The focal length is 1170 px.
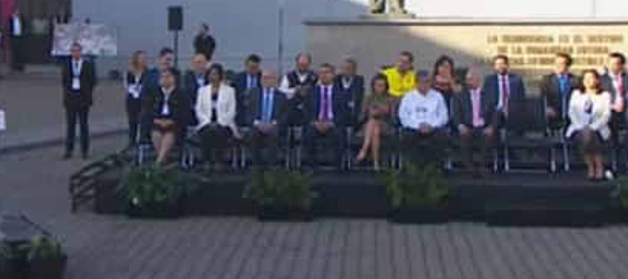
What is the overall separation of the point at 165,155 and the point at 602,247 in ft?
18.3

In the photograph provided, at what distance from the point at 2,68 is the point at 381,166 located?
72.9 ft

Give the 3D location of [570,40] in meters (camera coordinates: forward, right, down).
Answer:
(16.92, 3.62, -1.41)

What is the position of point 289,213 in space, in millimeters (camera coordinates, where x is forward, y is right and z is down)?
(12136, -258, 765)

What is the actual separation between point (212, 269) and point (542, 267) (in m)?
2.76

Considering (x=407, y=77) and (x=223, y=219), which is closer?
(x=223, y=219)

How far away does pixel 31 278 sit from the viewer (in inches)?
347

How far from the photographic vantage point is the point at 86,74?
652 inches

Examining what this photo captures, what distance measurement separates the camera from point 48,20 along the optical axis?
110 feet

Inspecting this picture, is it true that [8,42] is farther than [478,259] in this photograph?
Yes

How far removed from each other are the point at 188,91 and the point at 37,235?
19.2 ft

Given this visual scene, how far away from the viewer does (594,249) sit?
10876 millimetres

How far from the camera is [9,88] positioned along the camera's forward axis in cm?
2887

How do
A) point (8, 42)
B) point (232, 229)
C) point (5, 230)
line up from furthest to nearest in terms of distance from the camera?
point (8, 42), point (232, 229), point (5, 230)

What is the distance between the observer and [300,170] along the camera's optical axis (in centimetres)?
1270

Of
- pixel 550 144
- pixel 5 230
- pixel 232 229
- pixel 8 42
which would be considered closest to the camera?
pixel 5 230

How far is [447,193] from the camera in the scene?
12078mm

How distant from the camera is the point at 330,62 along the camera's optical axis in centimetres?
1737

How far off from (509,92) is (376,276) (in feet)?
17.3

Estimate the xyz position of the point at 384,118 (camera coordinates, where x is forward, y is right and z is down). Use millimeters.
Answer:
(14237, 844, -253)

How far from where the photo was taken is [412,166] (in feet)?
40.3

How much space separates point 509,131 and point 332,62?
3.76 m
